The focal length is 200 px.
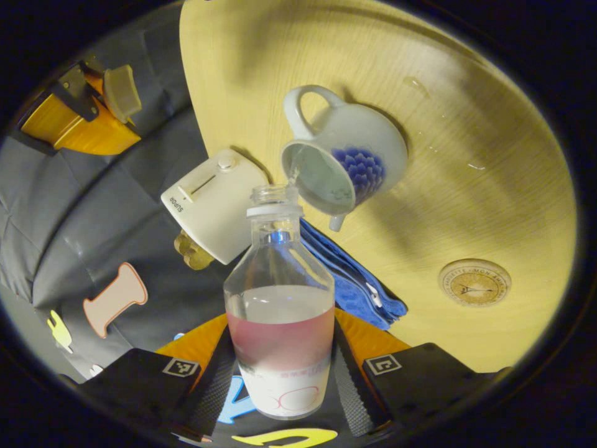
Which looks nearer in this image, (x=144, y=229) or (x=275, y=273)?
(x=275, y=273)

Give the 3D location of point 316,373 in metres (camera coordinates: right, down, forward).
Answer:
(0.014, 0.099, 0.085)

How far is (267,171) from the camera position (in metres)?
0.331

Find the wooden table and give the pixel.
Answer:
(501, 186)

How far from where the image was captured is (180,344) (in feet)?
0.246

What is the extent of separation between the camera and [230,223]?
28.5cm

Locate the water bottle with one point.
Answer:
(280, 298)

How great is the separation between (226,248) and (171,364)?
26.4 centimetres

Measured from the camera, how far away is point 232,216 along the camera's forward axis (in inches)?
11.01

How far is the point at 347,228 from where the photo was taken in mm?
302

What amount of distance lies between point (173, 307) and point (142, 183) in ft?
1.138

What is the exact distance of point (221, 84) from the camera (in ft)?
0.709

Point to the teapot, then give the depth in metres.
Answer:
[342,158], 0.114 metres

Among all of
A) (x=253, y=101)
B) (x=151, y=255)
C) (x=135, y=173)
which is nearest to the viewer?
(x=253, y=101)

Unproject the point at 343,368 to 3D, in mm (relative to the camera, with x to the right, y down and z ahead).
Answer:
(25, 80, 71)

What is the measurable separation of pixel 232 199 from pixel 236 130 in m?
0.147

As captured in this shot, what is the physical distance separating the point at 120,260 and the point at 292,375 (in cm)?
54.4

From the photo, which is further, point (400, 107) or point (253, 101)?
point (253, 101)

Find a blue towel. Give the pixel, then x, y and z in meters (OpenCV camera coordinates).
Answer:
(359,280), at (0.110, 0.112, 0.331)

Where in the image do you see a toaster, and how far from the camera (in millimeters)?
(212, 205), 256 millimeters

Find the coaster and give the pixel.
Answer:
(474, 282)

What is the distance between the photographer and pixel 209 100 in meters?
0.267

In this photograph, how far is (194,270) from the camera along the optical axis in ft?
1.318
